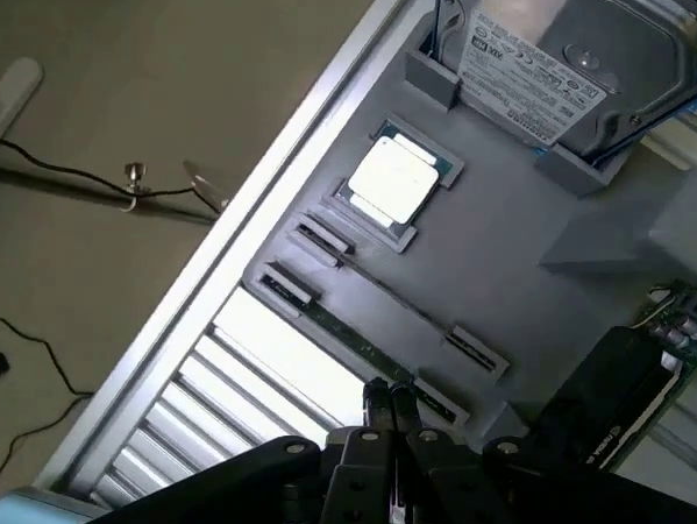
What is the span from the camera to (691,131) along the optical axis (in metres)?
0.268

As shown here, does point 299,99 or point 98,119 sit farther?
point 98,119

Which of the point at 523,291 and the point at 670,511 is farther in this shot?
the point at 523,291

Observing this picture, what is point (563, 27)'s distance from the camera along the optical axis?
15.8 centimetres

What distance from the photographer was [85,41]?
1247 mm

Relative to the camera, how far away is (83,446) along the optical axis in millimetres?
306

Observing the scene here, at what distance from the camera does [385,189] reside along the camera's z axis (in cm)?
26.6

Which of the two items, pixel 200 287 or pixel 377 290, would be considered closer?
pixel 377 290

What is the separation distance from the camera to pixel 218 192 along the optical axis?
1.157 m

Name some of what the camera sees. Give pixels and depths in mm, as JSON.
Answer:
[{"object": "ram", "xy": [345, 335], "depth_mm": 263}]

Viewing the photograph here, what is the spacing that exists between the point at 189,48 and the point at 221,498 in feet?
4.367

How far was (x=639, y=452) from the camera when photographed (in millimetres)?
266

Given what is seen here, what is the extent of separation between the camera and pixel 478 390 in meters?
0.268

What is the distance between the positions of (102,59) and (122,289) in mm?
619

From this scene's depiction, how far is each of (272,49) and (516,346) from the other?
111.8 cm

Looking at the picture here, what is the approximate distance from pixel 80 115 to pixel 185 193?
0.382 m

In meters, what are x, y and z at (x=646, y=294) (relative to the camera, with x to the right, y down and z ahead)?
(0.171, 0.018, 0.258)

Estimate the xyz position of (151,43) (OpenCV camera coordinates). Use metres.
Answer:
(-0.520, -0.577, 1.219)
